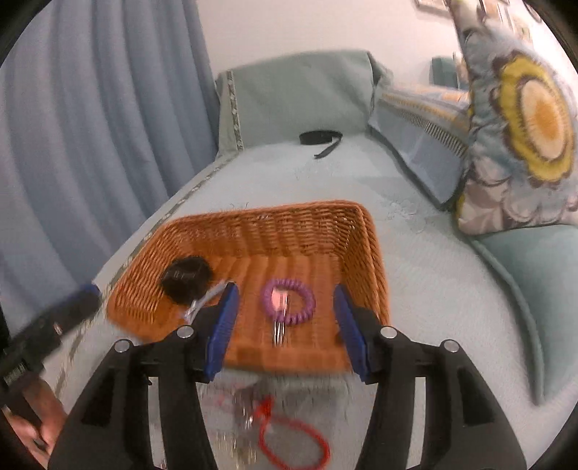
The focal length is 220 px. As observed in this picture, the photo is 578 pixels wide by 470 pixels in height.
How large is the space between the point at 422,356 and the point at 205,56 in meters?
1.431

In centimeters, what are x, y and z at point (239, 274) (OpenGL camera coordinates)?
(-6.1, -4.9, -27.0)

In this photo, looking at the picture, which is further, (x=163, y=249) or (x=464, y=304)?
(x=163, y=249)

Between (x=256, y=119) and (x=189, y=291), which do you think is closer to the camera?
(x=189, y=291)

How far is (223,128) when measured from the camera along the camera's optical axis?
99.6cm

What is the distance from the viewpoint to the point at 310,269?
0.257m

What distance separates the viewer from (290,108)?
91.4cm

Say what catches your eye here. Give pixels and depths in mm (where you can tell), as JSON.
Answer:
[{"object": "red cord", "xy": [292, 435]}, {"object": "orange wicker basket", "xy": [376, 260], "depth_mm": 175}, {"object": "purple coil bracelet", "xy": [289, 301]}, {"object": "black watch", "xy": [185, 277], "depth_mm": 216}, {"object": "clear hair clip", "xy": [207, 299]}, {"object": "black strap", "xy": [321, 138], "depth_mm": 862}]

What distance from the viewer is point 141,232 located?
480mm

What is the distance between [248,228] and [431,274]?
243 mm

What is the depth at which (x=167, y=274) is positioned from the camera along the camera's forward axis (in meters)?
0.219

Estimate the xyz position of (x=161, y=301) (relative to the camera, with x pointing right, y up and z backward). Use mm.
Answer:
(-169, -87, -252)

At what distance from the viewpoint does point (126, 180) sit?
21.84 inches

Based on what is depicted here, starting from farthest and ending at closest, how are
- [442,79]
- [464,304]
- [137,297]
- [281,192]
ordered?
[442,79] → [281,192] → [137,297] → [464,304]

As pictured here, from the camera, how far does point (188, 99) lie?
846mm

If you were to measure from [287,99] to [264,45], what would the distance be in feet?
1.334

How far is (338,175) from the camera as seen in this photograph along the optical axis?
509mm

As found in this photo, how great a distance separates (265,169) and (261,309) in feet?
1.655
